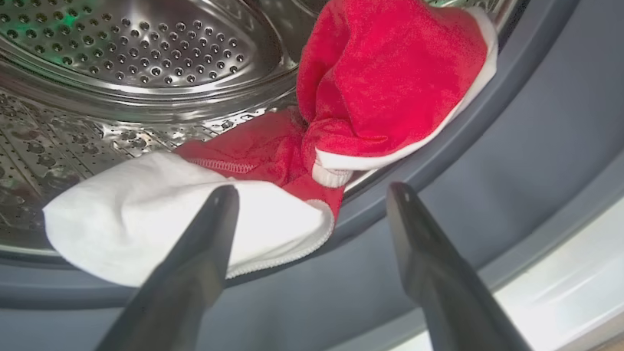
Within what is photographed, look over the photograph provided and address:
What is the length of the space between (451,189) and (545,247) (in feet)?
0.156

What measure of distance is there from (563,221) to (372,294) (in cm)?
8.3

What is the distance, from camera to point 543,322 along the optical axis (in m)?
0.168

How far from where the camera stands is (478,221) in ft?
0.551

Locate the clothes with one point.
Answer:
(387,65)

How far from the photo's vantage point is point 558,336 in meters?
0.180

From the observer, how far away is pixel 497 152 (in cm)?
17.3

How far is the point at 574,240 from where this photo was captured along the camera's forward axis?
0.145 metres

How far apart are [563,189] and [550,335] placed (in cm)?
7.7

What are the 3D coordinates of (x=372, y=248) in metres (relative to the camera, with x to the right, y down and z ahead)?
(0.029, 0.035, 0.182)

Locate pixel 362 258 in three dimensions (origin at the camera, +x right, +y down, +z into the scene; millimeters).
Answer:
(24, 40, 179)

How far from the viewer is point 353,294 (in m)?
0.168

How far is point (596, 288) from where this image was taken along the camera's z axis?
0.160 m

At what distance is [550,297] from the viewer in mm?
159
